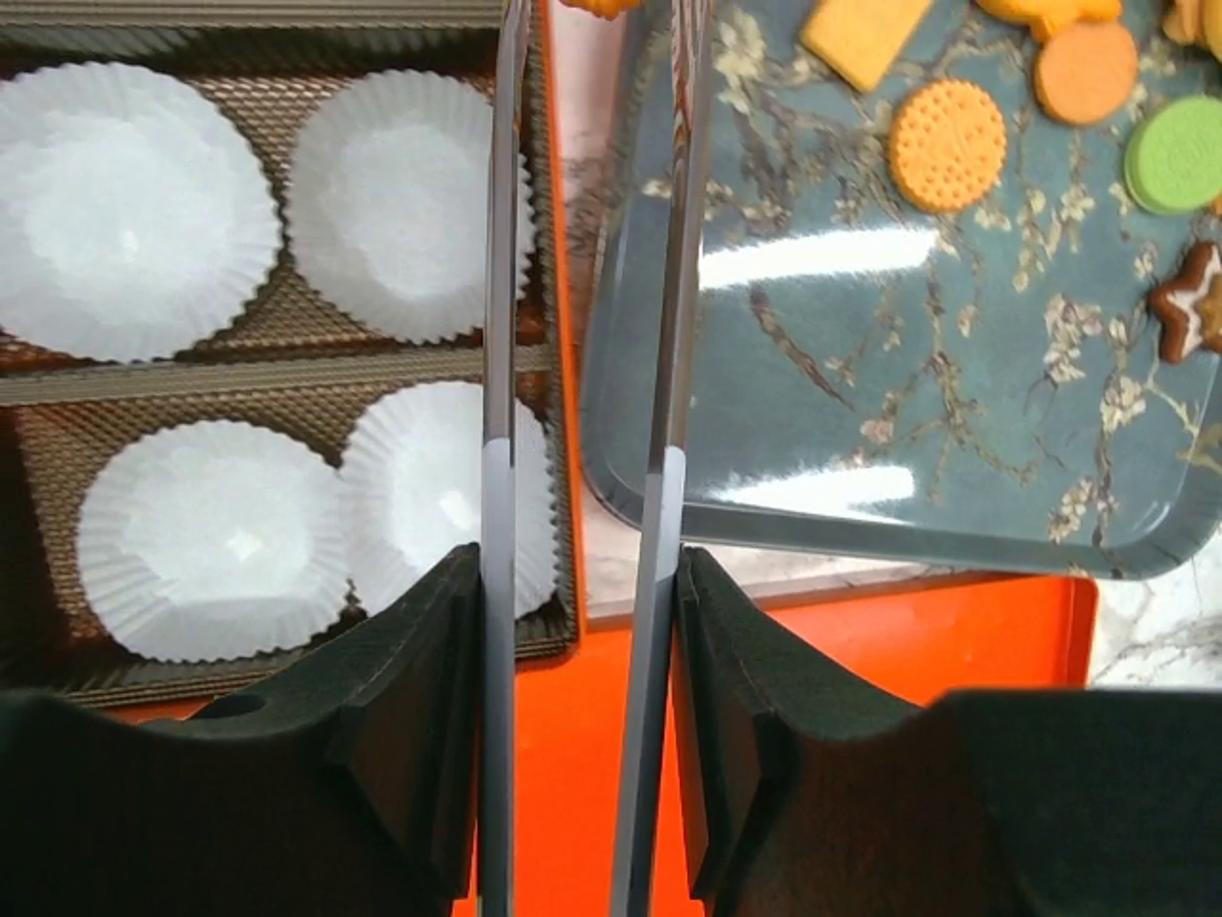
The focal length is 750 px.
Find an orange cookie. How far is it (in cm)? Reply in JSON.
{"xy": [1083, 81], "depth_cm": 29.1}
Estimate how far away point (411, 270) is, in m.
0.271
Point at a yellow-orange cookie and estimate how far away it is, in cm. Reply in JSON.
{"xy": [948, 132], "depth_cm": 28.3}
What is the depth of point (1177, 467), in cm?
35.0
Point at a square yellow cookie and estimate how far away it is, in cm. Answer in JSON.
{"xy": [860, 37], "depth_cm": 27.3}
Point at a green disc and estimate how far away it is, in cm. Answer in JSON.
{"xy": [1173, 157], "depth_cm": 30.2}
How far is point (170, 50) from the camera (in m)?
0.225
